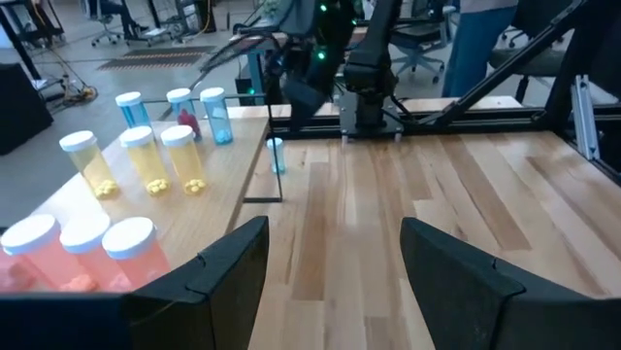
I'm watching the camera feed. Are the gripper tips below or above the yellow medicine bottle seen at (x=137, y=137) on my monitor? Below
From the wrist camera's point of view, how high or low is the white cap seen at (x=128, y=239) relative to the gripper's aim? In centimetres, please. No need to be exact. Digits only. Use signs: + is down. +3
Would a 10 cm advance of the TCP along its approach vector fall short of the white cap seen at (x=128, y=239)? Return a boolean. False
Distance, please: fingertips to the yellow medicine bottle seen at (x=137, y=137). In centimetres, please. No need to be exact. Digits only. 24
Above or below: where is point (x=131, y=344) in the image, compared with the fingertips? Below
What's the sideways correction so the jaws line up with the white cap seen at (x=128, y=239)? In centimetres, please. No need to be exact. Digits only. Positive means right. -11
